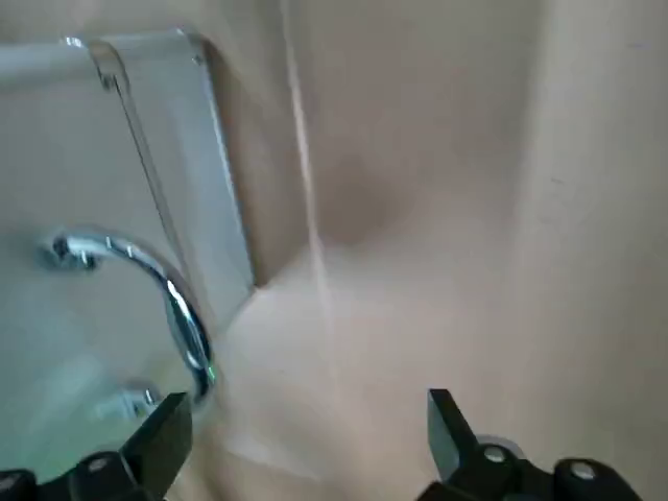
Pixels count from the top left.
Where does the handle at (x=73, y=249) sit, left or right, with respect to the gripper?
left
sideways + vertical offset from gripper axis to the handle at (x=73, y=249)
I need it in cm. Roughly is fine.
left: 14; up: 5
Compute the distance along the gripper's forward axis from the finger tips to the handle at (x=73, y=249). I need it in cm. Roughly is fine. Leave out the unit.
8
